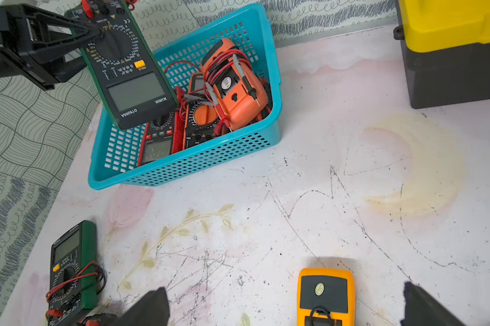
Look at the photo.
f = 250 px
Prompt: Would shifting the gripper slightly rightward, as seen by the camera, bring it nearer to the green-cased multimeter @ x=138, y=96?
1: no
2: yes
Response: 1: no

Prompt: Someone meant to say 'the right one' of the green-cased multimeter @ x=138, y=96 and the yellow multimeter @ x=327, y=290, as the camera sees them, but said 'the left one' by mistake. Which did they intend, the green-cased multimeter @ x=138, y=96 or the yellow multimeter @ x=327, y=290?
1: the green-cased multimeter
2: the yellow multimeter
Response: 2: the yellow multimeter

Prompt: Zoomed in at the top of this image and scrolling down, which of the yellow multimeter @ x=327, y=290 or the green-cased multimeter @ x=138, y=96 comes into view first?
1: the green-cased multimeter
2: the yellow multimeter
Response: 1: the green-cased multimeter

